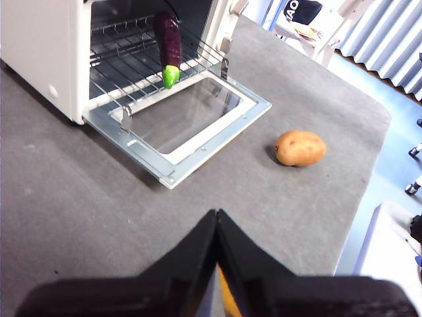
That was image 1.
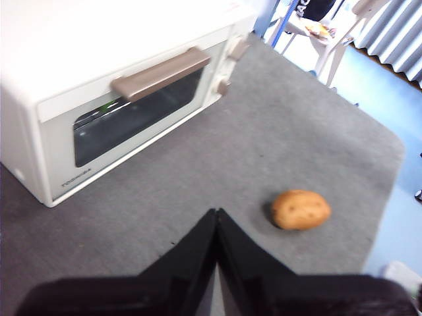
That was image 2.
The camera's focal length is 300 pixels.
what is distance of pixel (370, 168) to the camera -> Around 0.649 m
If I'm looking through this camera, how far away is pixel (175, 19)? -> Around 0.370 m
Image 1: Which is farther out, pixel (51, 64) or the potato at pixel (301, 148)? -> The potato at pixel (301, 148)
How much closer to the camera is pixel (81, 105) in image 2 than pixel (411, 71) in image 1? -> 2.588 m
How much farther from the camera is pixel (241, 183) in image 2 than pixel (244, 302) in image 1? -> 0.444 m
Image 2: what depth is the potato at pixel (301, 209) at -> Around 0.451 m
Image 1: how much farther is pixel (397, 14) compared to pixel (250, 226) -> Around 2.261 m
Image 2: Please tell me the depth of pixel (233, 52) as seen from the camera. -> Around 0.474 m
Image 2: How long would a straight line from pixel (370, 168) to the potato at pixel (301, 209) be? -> Around 0.290 m
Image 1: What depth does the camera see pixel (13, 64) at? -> Around 0.425 m
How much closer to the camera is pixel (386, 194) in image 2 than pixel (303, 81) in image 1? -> 0.158 m
